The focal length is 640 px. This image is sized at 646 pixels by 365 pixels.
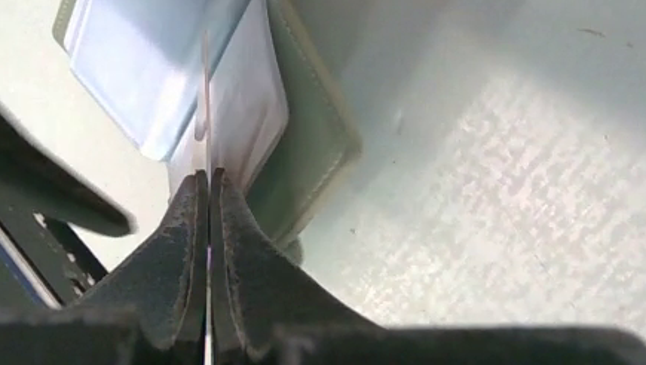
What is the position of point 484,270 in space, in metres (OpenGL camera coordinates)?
(0.045, -0.025, -0.198)

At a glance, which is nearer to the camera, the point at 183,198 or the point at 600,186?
the point at 183,198

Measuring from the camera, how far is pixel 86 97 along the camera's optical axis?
28.2 cm

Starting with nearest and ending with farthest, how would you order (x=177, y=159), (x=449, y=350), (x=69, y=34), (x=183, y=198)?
(x=449, y=350) → (x=183, y=198) → (x=177, y=159) → (x=69, y=34)

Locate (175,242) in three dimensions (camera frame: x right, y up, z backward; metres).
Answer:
(-0.023, -0.009, -0.100)

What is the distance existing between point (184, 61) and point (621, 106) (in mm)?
134

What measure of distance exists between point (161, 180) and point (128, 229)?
0.286 ft

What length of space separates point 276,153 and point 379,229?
4.2 centimetres

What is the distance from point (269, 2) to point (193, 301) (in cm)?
13.6

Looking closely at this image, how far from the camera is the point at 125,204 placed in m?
0.293

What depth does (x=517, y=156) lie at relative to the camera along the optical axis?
0.587 ft

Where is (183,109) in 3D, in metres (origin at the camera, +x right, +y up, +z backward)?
(-0.052, 0.027, -0.231)

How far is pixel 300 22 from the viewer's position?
198 mm

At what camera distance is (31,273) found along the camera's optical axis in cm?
37.4

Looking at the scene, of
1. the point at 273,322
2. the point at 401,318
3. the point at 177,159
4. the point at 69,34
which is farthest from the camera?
the point at 69,34

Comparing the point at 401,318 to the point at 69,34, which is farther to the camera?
the point at 69,34

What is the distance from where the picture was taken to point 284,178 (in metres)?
0.198

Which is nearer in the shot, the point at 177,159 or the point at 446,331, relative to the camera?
the point at 446,331

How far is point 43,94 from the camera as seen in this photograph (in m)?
0.303

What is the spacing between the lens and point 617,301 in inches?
7.08

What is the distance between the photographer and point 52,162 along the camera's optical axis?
0.169 m

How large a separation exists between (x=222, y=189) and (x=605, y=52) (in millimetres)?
95
